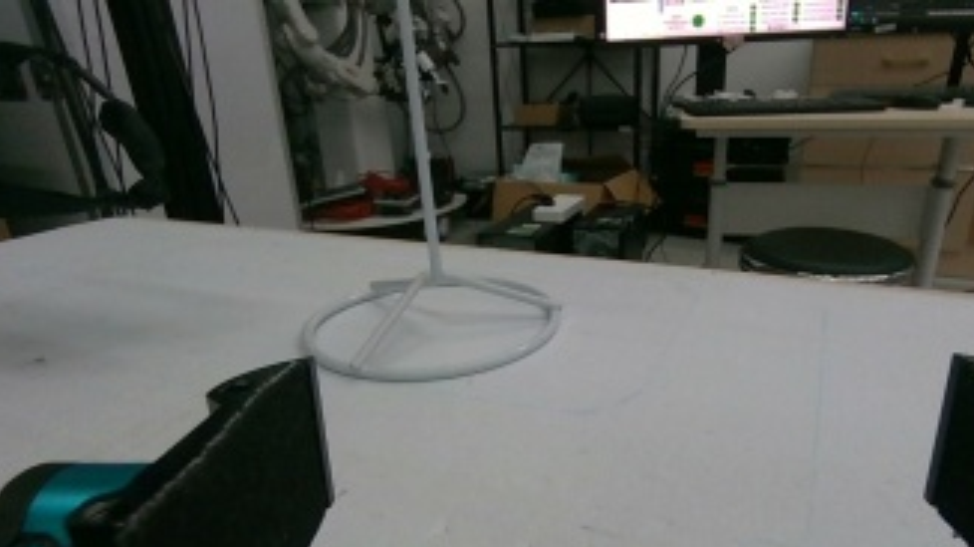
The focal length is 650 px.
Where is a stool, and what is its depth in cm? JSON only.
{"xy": [820, 252], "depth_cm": 123.2}
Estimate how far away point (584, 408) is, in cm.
26.9
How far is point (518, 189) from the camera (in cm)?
255.9
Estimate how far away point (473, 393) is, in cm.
28.4
